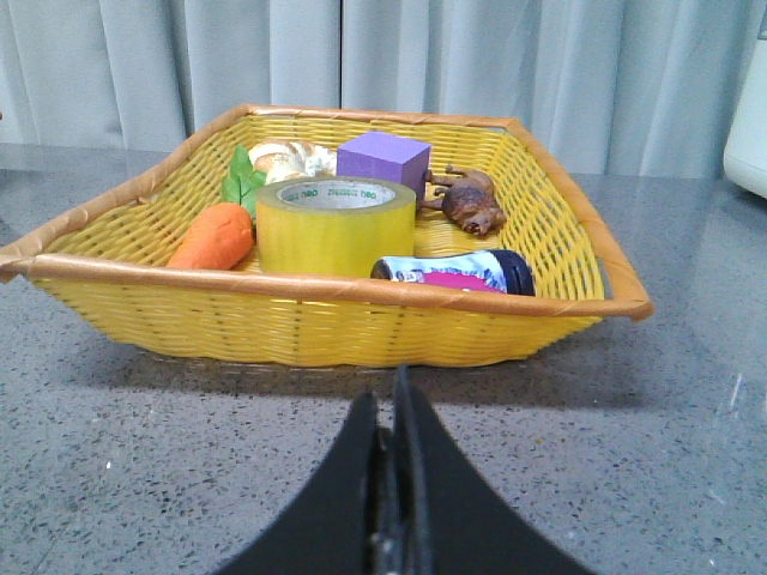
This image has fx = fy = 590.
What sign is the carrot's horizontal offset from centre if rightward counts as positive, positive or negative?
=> negative
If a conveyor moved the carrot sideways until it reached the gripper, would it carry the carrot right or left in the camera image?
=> right
